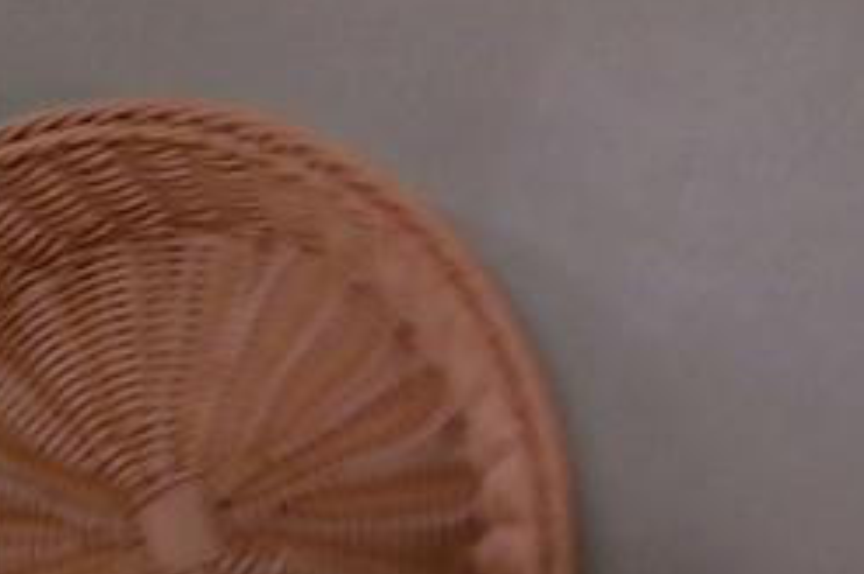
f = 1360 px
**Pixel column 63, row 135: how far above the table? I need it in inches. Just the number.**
2.0

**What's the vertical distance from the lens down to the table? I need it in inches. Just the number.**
19.3

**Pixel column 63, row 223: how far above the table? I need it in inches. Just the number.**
0.8

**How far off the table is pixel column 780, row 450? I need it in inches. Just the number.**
0.0

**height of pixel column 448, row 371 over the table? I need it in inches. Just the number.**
0.7

